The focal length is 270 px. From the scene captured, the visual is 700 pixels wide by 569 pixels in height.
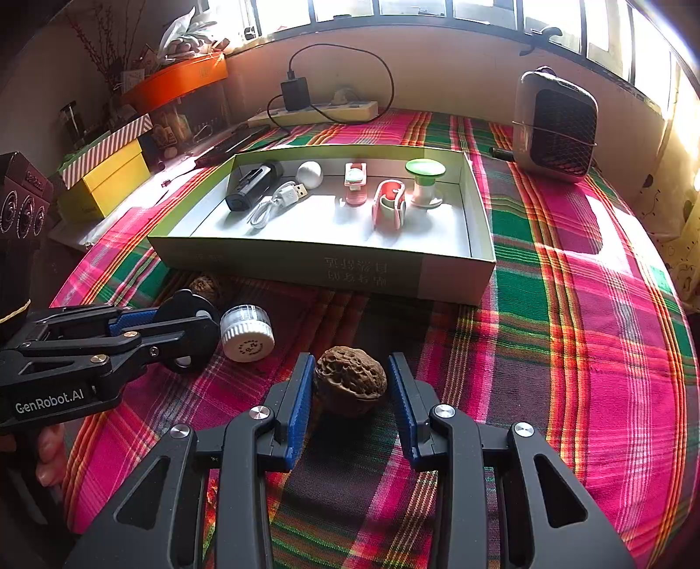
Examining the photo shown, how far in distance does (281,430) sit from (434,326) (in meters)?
0.098

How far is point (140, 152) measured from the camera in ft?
1.202

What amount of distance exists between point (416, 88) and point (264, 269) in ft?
1.660

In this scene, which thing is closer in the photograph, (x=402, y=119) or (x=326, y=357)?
(x=326, y=357)

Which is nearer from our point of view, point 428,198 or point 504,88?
point 428,198

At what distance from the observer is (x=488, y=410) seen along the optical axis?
0.108 metres

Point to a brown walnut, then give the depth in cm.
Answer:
[350,381], 10.2 cm

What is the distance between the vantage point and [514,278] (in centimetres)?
15.5

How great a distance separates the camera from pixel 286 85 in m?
0.390

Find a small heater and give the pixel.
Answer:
(556, 131)

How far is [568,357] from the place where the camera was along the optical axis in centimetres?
11.4

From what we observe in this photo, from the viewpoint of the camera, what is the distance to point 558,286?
146 mm

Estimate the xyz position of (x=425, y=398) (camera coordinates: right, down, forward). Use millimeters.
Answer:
(27, 37, 87)

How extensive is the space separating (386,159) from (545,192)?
0.184 m

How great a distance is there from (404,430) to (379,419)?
36 mm

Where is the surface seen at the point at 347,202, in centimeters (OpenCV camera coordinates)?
(-0.1, -7.8, 22.1)

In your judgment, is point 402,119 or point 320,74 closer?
point 402,119

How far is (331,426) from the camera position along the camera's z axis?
11.3cm

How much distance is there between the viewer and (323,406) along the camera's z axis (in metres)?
0.120
